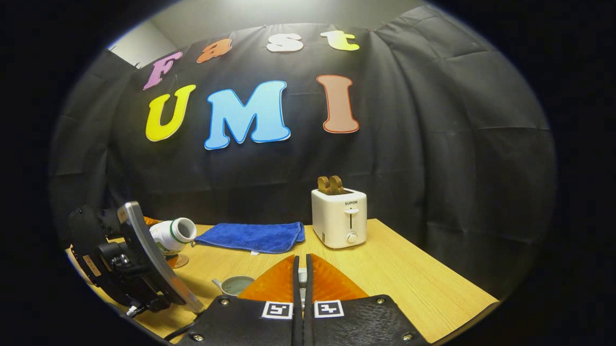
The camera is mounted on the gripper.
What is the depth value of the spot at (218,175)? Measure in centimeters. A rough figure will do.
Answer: about 62 centimeters
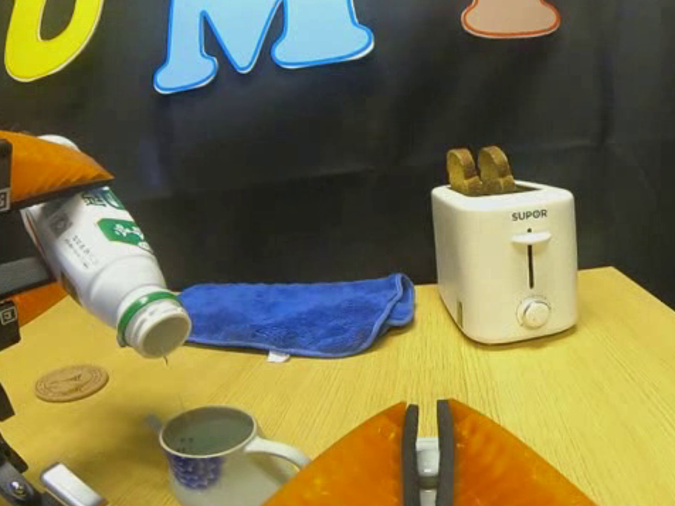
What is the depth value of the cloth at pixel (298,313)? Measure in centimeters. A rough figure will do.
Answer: about 52 centimeters
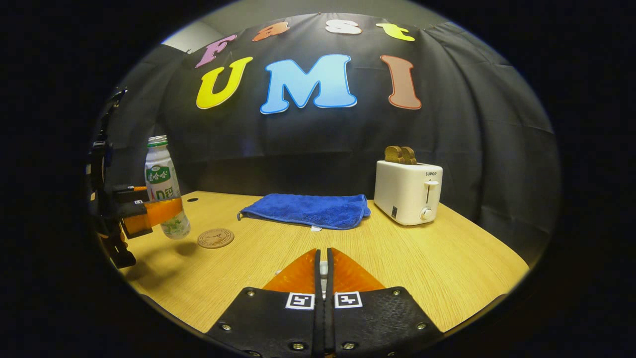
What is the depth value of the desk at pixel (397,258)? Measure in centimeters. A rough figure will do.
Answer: about 23 centimeters
